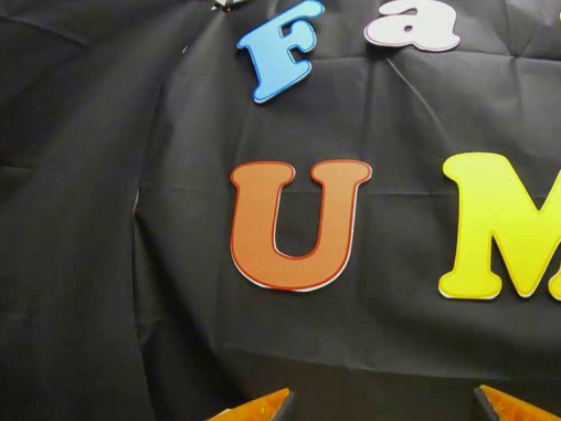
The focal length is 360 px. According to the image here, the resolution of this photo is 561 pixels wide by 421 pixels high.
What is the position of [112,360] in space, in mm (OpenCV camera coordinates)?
(-427, 364, 698)

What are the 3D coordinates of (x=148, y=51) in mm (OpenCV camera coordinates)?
(-464, -569, 975)

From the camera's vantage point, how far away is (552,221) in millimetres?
498

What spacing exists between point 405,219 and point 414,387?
0.364 meters

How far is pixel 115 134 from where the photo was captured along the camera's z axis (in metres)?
0.861

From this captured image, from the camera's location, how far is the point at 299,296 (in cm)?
67.5

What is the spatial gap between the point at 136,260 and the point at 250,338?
360 millimetres

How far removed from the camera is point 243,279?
0.738 metres

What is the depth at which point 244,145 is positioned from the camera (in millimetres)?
888

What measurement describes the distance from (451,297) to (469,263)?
0.260 feet

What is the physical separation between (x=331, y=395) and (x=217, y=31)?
129.6 cm

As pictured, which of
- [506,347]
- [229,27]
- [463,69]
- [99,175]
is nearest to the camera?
[506,347]

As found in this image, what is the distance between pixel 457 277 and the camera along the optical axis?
555 mm

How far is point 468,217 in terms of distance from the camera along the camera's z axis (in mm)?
580

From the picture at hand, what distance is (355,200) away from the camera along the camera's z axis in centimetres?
69.2

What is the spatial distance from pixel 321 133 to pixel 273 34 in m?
0.498

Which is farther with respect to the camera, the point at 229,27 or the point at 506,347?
the point at 229,27

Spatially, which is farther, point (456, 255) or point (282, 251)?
point (282, 251)

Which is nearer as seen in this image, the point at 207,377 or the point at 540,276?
the point at 540,276

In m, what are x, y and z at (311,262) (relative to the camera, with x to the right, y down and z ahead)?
(0.060, 0.115, 0.686)

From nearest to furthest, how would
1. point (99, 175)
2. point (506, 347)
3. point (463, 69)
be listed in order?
point (506, 347)
point (463, 69)
point (99, 175)

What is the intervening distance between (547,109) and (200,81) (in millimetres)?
937

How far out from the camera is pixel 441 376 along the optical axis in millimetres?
513
